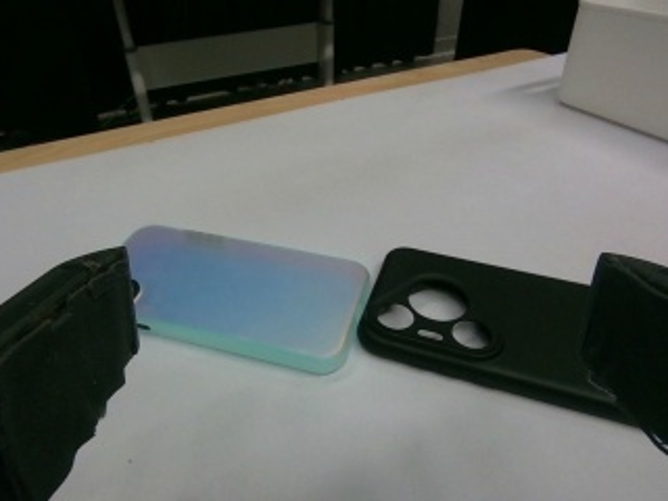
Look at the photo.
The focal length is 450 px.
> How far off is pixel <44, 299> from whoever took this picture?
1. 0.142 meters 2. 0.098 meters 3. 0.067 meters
3. 0.067 meters
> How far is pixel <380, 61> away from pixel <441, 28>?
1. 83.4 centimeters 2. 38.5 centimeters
2. 38.5 centimeters
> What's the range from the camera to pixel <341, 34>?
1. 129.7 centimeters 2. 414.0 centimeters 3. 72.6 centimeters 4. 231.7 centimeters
4. 231.7 centimeters
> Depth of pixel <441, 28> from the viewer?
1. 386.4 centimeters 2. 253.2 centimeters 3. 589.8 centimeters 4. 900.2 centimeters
2. 253.2 centimeters
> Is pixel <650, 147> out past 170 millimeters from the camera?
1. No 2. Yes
2. Yes
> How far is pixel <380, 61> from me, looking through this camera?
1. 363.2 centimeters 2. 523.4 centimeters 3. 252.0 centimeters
3. 252.0 centimeters
